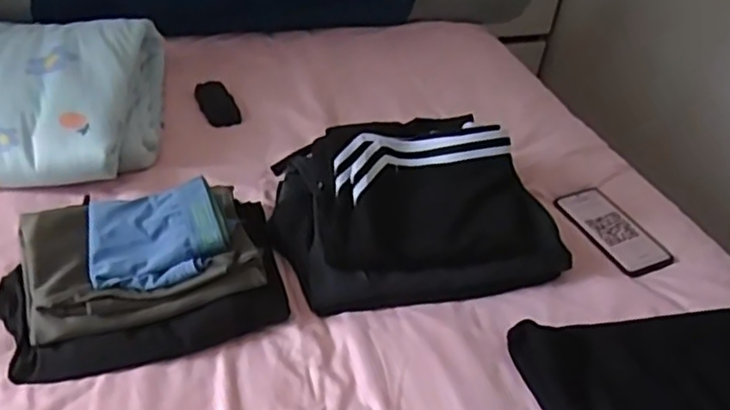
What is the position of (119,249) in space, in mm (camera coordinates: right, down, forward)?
(-262, 47, 730)

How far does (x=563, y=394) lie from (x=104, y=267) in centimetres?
48.2

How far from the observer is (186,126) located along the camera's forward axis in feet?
3.418

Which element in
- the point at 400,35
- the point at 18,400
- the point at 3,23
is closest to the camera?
the point at 18,400

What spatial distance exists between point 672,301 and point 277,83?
701 millimetres

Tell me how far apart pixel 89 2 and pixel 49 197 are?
443 mm

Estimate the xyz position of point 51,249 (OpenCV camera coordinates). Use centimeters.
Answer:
(-32.9, 4.6, 71.8)

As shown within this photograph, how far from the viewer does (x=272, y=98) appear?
1.128 meters

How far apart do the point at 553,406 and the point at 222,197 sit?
1.416 ft

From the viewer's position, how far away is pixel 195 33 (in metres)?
1.260

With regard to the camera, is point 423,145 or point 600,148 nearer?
point 423,145

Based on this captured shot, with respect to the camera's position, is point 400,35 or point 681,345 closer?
point 681,345

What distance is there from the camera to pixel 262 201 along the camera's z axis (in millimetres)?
895

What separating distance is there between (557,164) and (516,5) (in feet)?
1.765

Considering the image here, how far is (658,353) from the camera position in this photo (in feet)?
2.290

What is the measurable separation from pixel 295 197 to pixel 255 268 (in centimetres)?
16.1

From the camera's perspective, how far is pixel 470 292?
32.18 inches

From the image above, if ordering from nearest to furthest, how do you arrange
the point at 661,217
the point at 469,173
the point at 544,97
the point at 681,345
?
the point at 681,345 → the point at 469,173 → the point at 661,217 → the point at 544,97

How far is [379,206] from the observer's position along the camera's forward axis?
78.8 centimetres

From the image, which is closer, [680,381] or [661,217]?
[680,381]

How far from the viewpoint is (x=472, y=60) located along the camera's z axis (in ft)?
4.197

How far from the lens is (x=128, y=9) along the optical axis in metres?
1.189

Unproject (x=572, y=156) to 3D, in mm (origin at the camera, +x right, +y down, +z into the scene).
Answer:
(317, -75, 1051)
